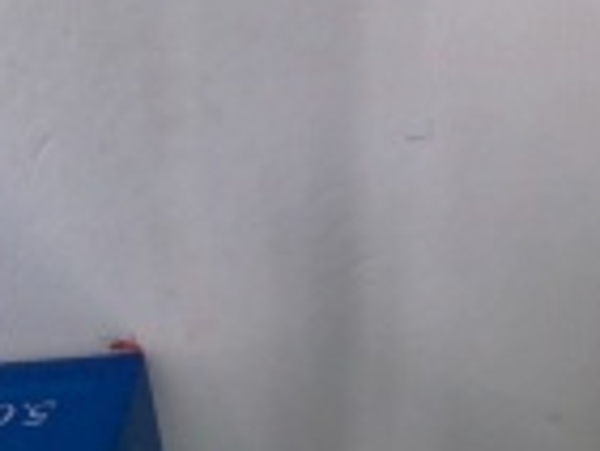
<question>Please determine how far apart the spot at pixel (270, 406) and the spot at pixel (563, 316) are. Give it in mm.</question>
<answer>Just about 89 mm.</answer>
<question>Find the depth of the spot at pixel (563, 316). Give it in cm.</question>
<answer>Roughly 26.4 cm.</answer>
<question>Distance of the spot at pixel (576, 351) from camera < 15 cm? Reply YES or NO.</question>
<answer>NO.</answer>
